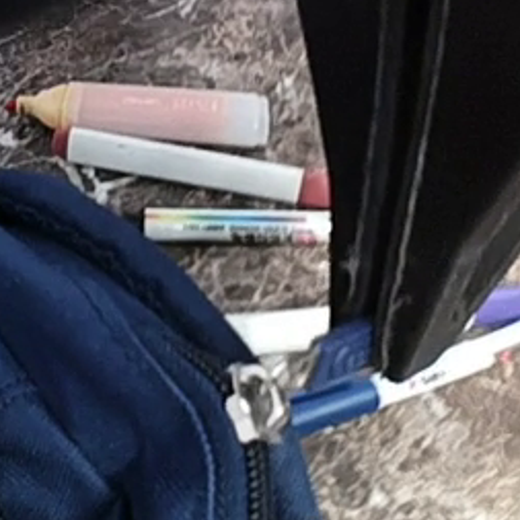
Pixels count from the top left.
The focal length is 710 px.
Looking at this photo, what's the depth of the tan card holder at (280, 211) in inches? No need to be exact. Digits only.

Not found

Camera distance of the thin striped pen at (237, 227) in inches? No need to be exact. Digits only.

9

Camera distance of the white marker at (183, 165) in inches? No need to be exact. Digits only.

10

